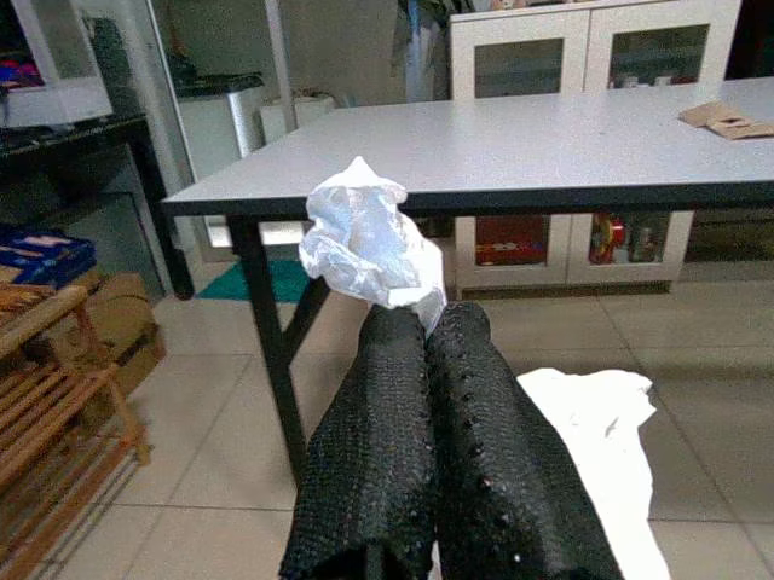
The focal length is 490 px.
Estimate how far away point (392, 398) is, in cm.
6.3
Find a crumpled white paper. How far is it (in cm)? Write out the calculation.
Pixel: (364, 242)
Endpoints: (306, 201), (443, 277)
Apparent size = sqrt((443 - 306)**2 + (277 - 201)**2) = 157 px
Real size ~ 3.2 cm
Distance from the camera = focal length * real size / apparent size = 490 * 3.2 / 157 = 10.0 cm
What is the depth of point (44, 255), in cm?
111.4
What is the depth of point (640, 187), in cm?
44.8
